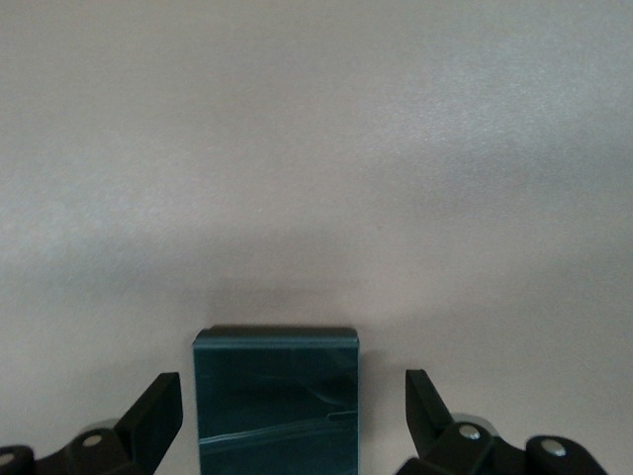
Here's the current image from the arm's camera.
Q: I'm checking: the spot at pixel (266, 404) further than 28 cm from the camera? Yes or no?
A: No
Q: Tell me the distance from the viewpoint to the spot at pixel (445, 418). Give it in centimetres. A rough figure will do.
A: 11
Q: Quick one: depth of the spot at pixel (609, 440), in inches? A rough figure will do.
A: 7
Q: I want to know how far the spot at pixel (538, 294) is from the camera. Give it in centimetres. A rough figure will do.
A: 17
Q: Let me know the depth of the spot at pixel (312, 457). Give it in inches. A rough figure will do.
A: 6
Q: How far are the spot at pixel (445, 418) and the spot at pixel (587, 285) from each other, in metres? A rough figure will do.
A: 0.10
